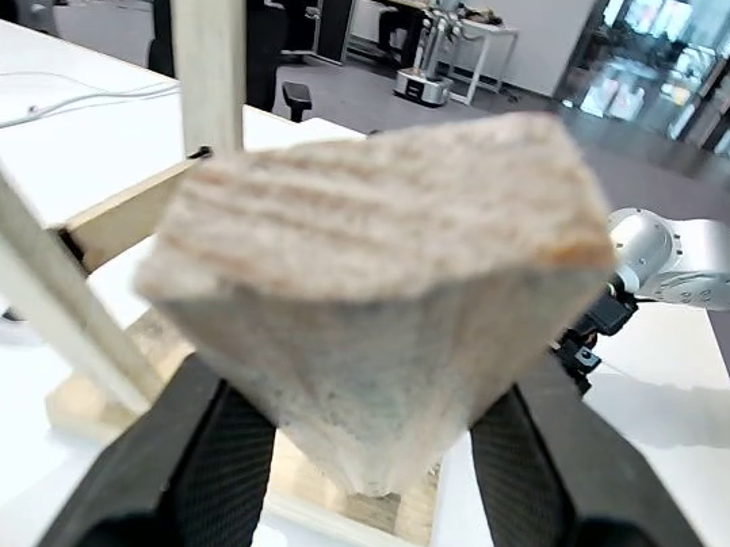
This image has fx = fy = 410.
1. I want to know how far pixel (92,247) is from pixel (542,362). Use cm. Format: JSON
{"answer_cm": 19.9}
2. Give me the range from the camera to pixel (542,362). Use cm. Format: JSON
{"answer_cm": 7.0}
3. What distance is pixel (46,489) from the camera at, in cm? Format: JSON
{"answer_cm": 21.8}
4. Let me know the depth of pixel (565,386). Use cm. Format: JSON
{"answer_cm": 6.5}
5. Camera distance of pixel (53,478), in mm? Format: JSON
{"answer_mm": 223}
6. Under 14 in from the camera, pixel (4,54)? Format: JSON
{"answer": false}
